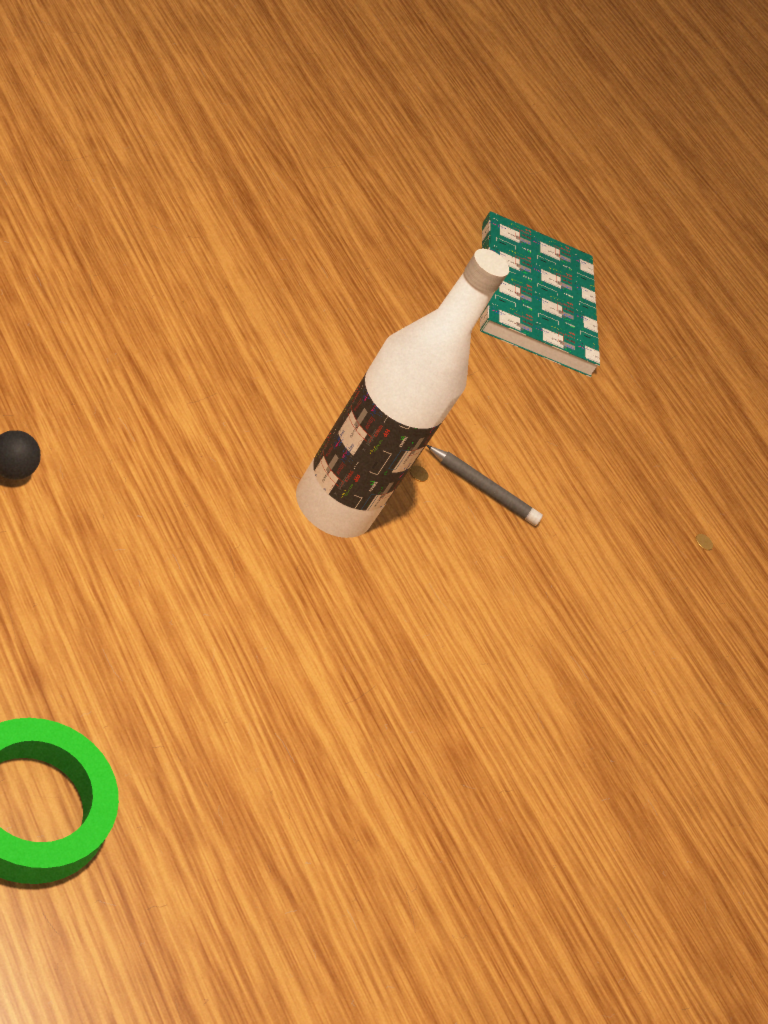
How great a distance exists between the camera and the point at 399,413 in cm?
115.7

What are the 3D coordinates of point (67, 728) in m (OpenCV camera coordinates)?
(-0.222, 0.152, 0.999)

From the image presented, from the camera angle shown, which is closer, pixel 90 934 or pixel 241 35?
pixel 90 934

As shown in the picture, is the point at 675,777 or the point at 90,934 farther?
the point at 675,777

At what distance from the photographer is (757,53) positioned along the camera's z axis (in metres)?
2.42

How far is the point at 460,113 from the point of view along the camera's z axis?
6.051ft

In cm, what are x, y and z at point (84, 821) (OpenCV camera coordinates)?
(-20.4, 21.1, 97.2)

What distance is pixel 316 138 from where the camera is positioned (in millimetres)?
1659

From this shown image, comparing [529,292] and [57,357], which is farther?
[529,292]

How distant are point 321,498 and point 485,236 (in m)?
0.55

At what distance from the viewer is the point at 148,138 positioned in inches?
59.71

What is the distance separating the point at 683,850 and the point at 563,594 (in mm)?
265

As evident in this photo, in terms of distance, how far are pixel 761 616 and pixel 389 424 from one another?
51.3 centimetres

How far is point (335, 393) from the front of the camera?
1.39 m

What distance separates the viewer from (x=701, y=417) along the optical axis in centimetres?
164.2

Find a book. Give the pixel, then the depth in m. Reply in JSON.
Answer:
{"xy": [542, 296], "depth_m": 1.620}

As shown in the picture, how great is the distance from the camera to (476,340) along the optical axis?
1545 millimetres

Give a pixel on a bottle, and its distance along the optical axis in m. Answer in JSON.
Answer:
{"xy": [397, 407], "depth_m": 1.154}

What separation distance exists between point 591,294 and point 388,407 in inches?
23.19
